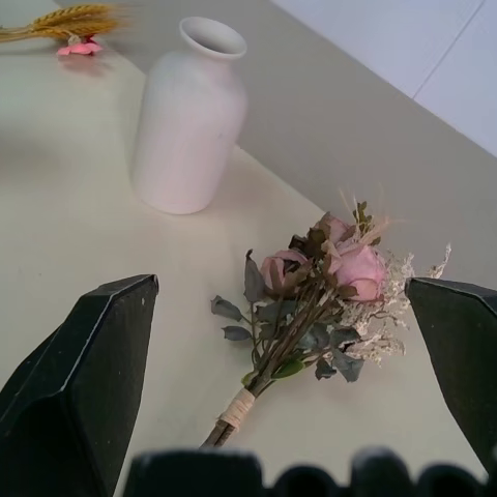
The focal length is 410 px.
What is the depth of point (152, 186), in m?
0.337
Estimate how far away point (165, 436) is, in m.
0.240
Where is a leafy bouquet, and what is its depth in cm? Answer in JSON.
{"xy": [326, 299], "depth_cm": 28.4}
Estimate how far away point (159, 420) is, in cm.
24.4
